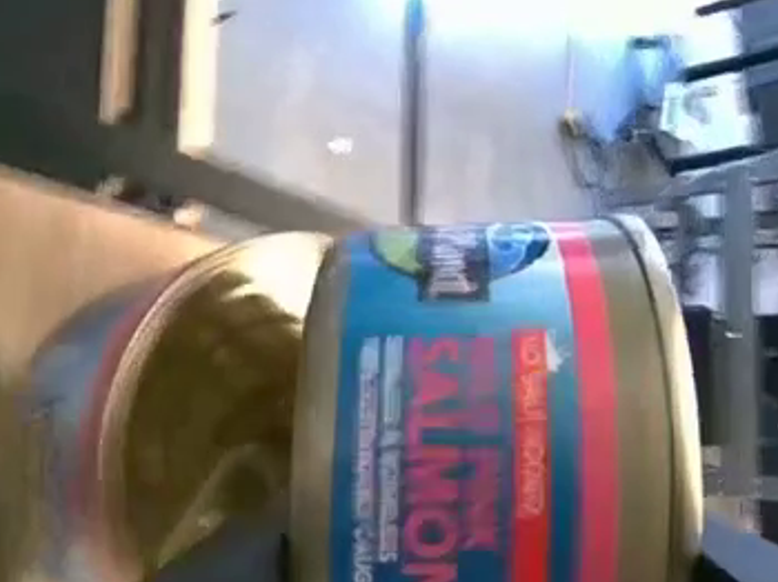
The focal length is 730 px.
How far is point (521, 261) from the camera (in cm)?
8.9
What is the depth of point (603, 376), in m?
0.079
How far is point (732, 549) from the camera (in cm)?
7.9
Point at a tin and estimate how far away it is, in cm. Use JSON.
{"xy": [499, 485], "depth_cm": 7.7}
